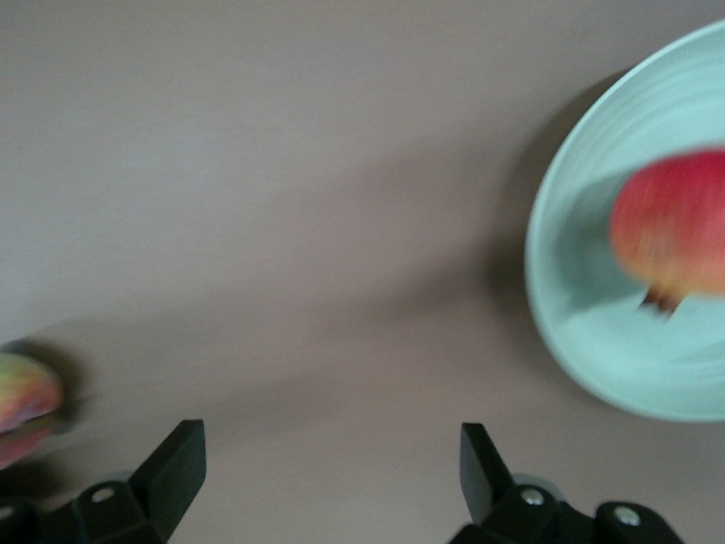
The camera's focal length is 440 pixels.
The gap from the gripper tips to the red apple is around 166 millimeters.
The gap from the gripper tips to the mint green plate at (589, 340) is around 187 millimeters.
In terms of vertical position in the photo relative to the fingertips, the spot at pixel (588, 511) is further down.
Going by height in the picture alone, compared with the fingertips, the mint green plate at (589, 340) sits higher.
